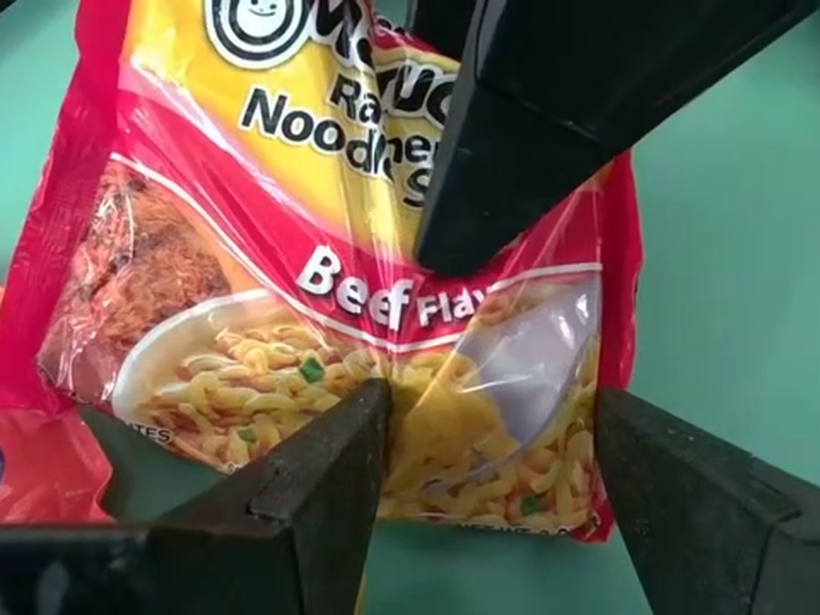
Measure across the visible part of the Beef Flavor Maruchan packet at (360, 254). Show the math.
Real size ~ 12.3 cm
Endpoints: (46, 168), (632, 330)
Size in pixels = sqrt((632 - 46)**2 + (330 - 168)**2) = 608 px
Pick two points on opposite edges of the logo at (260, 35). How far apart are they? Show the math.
Real size ~ 1.9 cm
Endpoints: (209, 35), (308, 35)
Size in pixels = 308 - 209 = 99 px
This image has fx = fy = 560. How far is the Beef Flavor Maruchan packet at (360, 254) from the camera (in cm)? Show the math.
Distance from the camera = focal length * real size / size in pixels = 560 * 12.3 / 608 = 11.3 cm
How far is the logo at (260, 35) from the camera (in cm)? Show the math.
Distance from the camera = focal length * real size / size in pixels = 560 * 1.9 / 99 = 10.7 cm
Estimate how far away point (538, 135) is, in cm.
7.7
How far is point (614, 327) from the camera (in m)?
0.11
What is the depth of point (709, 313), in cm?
14.9
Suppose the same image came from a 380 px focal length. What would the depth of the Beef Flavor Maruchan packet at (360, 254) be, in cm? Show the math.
Distance from the camera = focal length * real size / size in pixels = 380 * 12.3 / 608 = 7.7 cm
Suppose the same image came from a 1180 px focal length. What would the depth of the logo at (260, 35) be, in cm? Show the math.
Distance from the camera = focal length * real size / size in pixels = 1180 * 1.9 / 99 = 22.6 cm
